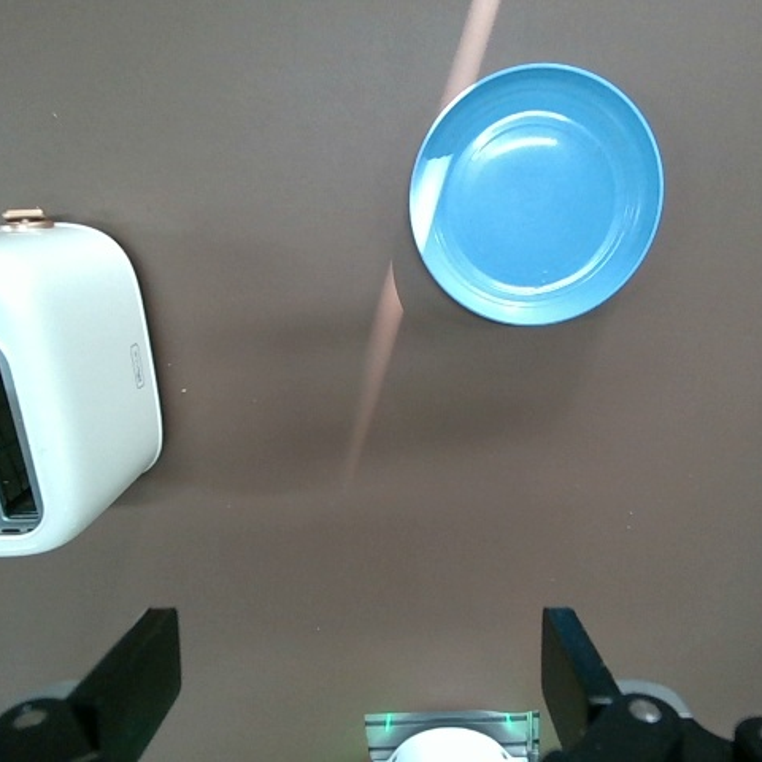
**Question:** Because of the toaster, which side of the frame is the risky lane, right or left?
(1) left
(2) right
**Answer:** (1)

**Question:** If I draw an arrow from the toaster to the gripper, does it point left or right?
(1) right
(2) left
**Answer:** (1)

